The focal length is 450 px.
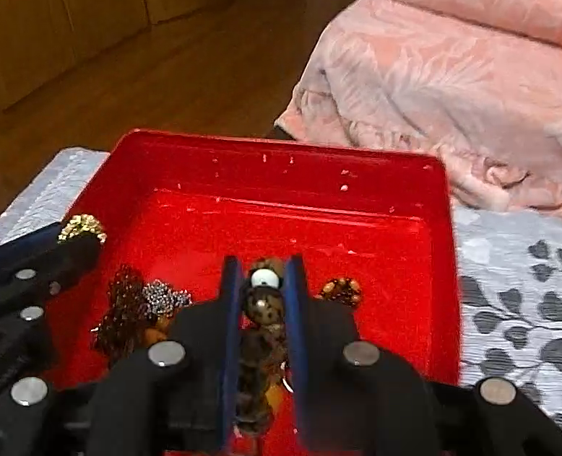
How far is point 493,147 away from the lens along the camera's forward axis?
60.4cm

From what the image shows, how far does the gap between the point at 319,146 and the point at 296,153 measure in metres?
0.018

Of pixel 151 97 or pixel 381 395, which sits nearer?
pixel 381 395

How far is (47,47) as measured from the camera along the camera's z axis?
1.324m

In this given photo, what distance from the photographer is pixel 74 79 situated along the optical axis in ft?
4.950

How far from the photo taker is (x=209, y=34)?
1.675 metres

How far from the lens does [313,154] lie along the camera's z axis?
31.7 cm

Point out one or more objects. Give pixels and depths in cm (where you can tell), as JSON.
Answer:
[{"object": "red tray", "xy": [284, 151], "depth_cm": 32.0}, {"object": "brown bead bracelet", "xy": [262, 317]}]

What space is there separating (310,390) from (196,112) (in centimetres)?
131.9

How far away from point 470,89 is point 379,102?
0.477 feet

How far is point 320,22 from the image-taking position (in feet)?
5.674

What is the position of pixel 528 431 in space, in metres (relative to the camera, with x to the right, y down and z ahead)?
(0.041, 0.036, 0.061)

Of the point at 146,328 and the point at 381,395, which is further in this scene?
the point at 146,328

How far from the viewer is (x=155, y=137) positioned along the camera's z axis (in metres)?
0.331

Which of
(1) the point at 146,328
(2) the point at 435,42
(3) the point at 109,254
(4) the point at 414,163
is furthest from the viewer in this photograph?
(2) the point at 435,42

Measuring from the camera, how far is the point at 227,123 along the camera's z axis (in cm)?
127.1

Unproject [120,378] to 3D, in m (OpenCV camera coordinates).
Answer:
(-0.028, 0.028, 0.073)

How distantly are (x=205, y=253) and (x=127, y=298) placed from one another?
75mm
